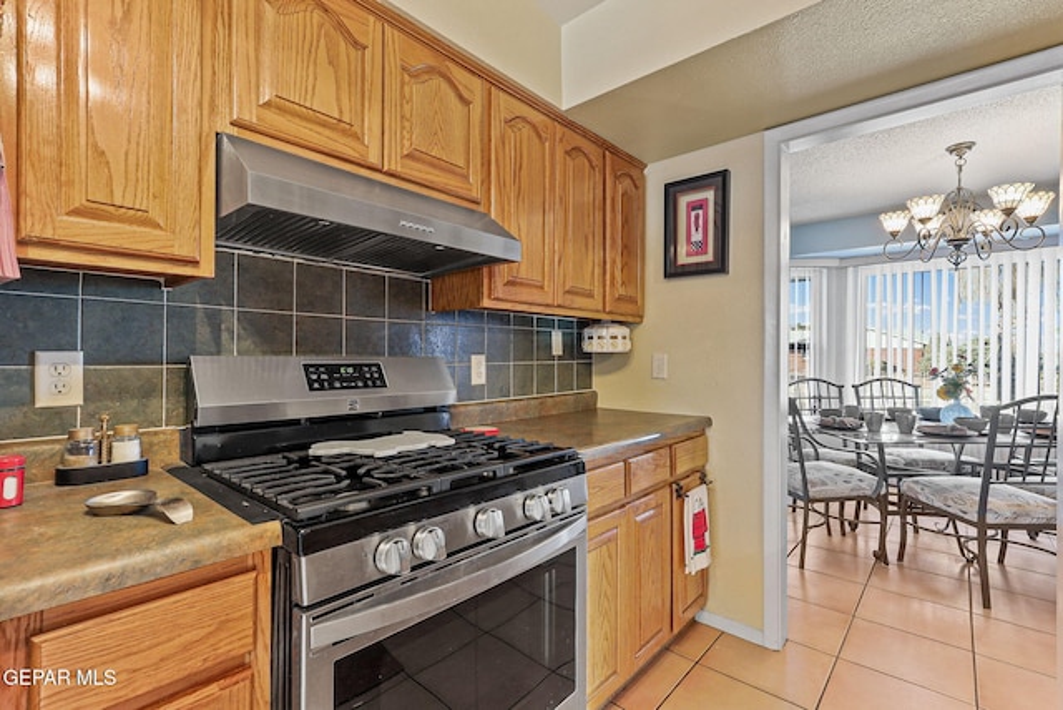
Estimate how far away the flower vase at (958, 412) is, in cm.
345.3
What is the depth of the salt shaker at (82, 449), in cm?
109.0
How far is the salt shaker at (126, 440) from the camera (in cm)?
114.3
